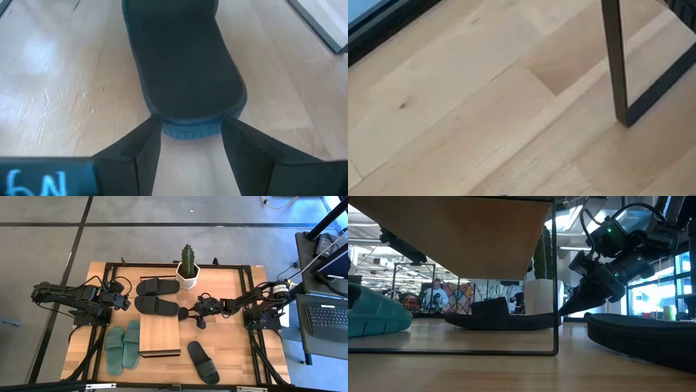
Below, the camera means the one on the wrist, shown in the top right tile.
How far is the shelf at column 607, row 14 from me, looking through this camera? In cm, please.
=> Approximately 19 cm
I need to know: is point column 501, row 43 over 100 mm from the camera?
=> Yes
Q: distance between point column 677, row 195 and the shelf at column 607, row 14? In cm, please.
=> Approximately 13 cm
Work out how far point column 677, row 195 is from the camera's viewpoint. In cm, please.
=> Approximately 25 cm
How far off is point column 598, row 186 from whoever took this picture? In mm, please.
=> Approximately 265 mm
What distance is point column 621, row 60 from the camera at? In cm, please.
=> Approximately 21 cm
